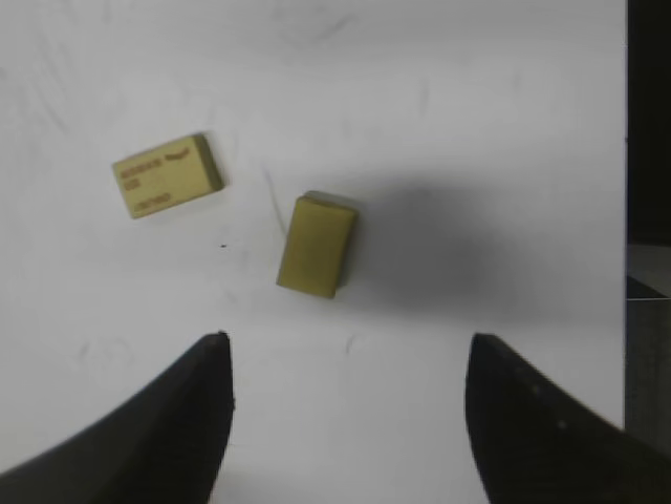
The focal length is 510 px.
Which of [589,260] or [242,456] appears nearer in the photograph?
[589,260]

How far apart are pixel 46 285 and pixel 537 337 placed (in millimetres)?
183

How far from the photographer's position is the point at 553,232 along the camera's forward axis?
0.176 m

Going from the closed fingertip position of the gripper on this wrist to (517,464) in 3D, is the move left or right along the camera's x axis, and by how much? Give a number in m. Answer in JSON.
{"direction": "right", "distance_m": 0.029}

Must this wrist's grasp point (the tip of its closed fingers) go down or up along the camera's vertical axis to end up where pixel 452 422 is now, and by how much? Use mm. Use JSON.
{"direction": "down", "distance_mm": 35}

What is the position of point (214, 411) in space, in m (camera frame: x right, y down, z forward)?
(-0.025, 0.036, 0.106)

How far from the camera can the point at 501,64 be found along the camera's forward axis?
0.169m

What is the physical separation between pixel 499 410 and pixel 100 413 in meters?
0.169

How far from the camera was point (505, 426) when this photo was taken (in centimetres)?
9.4

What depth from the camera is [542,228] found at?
17.6 cm

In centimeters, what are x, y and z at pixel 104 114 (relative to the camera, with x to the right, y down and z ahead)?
(-8.3, -4.2, 18.7)

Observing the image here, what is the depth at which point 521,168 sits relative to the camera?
0.174 m

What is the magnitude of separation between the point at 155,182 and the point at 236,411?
0.301ft

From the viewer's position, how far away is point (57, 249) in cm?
19.7

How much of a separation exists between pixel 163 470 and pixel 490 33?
0.506 feet

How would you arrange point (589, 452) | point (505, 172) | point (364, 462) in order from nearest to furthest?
point (589, 452), point (505, 172), point (364, 462)

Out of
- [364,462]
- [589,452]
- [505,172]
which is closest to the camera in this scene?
[589,452]

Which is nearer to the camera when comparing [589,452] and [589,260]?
[589,452]

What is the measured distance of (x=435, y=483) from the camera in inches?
7.69

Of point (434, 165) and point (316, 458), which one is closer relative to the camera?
point (434, 165)

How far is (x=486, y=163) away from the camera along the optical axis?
0.175 metres

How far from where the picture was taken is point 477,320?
0.184 meters

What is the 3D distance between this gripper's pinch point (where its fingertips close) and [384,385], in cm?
7.6

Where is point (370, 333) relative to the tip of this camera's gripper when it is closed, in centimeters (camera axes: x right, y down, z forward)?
(1.0, 0.2, 6.9)

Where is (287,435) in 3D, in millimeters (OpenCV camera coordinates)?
(-19, 78, 199)

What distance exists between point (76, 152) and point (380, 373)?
138 millimetres

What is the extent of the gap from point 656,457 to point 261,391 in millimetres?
148
